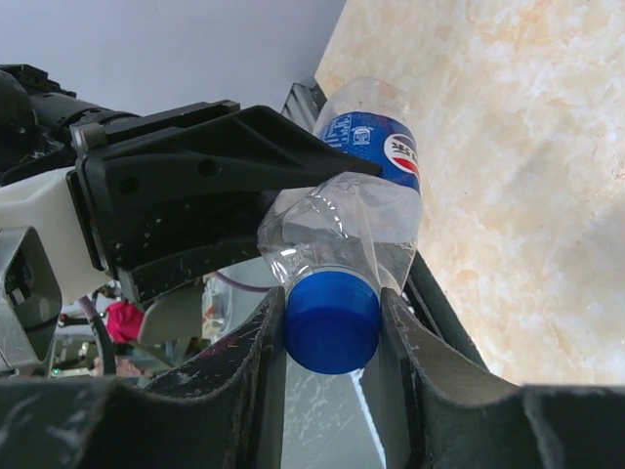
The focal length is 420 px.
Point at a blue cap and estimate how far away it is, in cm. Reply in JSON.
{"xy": [331, 315], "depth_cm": 12.7}
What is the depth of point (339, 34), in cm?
63.1
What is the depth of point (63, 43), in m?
0.598
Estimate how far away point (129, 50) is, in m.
0.630
